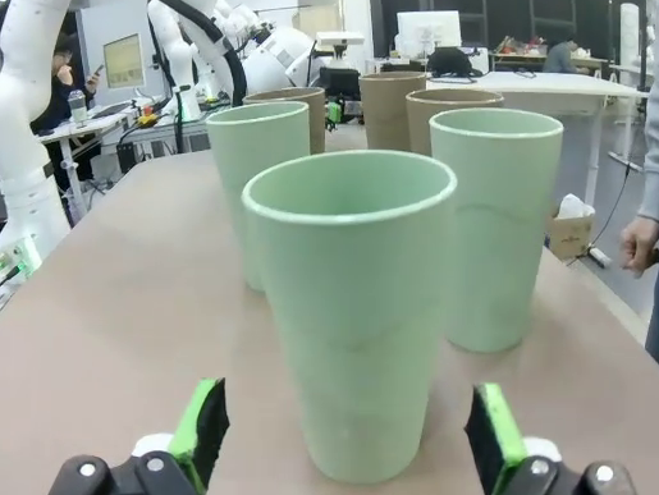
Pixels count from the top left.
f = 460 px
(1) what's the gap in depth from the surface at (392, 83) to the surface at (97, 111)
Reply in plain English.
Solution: Approximately 2196 millimeters.
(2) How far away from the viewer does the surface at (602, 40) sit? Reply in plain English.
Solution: Roughly 5277 millimeters.
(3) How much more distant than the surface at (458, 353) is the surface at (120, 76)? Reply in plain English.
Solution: Depth difference is 2653 millimeters.
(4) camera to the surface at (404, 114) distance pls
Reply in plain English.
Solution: Roughly 549 millimeters from the viewpoint.
